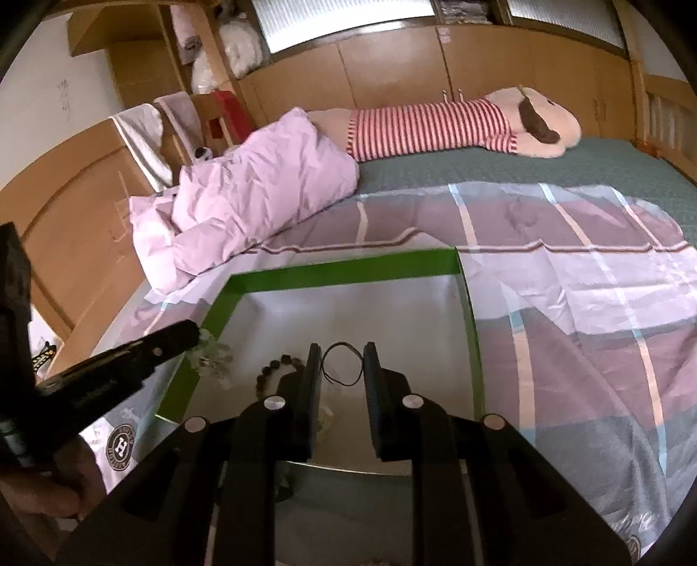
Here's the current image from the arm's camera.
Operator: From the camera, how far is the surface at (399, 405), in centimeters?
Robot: 7.7
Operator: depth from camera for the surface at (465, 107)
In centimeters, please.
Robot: 65.2
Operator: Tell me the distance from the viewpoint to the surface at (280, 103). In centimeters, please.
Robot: 90.9
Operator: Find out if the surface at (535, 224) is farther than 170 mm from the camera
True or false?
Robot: true
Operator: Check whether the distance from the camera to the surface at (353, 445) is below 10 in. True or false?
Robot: true
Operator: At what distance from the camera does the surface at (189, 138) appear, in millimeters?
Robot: 649
